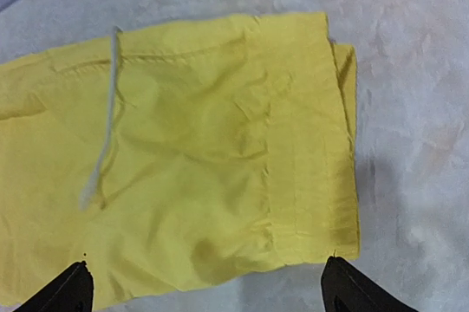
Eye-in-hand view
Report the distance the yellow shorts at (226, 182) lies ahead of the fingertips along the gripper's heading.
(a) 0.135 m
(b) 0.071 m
(b) 0.071 m
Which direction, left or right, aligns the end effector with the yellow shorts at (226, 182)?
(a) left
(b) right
(b) right
